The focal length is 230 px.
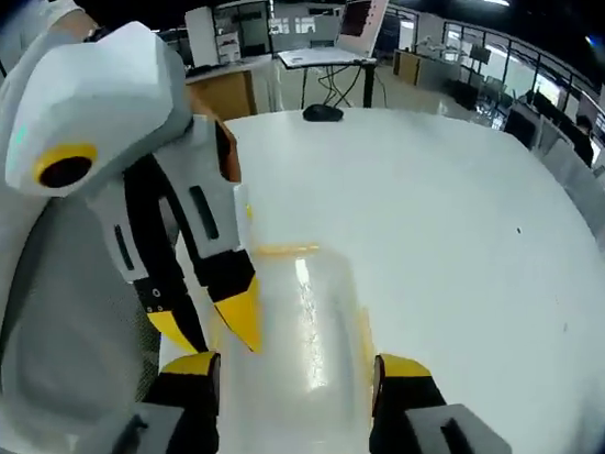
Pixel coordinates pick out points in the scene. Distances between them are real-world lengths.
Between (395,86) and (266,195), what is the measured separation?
4538 millimetres

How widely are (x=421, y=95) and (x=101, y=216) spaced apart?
4.651m

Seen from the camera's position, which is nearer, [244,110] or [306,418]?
[306,418]

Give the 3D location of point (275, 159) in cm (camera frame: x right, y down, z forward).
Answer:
(-5.0, -12.5, 41.7)

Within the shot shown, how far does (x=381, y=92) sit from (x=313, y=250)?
12.512ft

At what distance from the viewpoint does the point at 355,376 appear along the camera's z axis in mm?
183

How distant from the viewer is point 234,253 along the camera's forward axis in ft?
0.352

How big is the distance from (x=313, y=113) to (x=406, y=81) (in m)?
4.922

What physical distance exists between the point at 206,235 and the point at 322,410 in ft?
0.609

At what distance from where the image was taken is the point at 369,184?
365mm

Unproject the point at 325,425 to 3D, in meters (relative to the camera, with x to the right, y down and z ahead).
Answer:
(0.024, 0.179, 0.152)

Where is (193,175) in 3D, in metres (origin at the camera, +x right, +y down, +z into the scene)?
(-0.048, -0.024, 0.093)

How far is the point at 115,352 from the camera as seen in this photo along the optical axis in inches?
6.33

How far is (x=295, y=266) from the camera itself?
0.268 m

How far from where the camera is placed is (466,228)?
301mm

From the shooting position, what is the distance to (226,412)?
158mm

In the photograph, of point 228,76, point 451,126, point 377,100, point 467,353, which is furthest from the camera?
point 377,100

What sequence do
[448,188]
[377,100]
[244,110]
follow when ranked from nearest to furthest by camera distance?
[448,188] → [244,110] → [377,100]

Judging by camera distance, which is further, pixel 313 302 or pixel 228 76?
pixel 228 76

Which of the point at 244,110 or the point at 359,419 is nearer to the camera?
the point at 359,419

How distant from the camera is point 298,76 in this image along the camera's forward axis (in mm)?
2844

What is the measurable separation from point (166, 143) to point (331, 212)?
10.21 inches

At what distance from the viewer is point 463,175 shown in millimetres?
394
